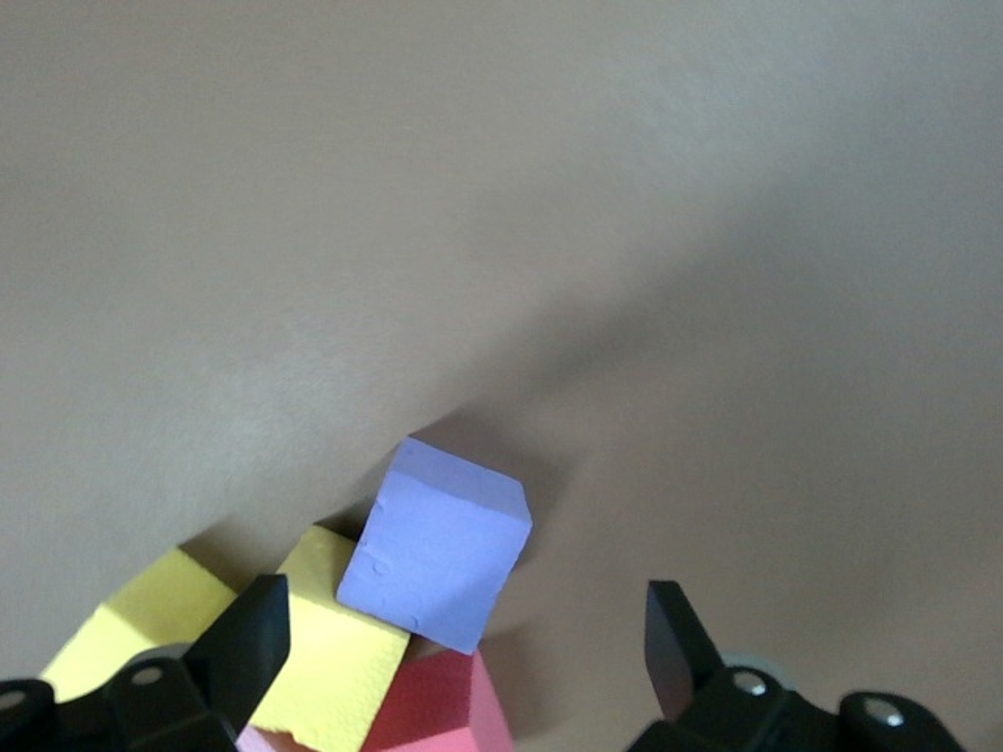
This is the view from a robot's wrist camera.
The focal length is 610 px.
From the viewpoint of someone looking out from the camera, is the yellow block at 329,690 on their right or left? Left
Which is safer from a crop that removes the top part of the photo, the blue-purple block at 447,528 or the red-pink block at 441,705? The red-pink block
Suppose a haze effect is added that grows stronger toward the bottom of the picture; which of the yellow block at 329,690 or the blue-purple block at 447,528 looks hazier? The yellow block
